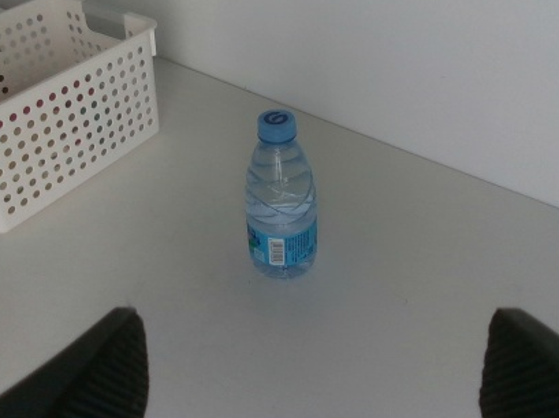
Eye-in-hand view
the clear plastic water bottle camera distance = 50 centimetres
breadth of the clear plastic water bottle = 6 centimetres
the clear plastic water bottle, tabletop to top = 17 centimetres
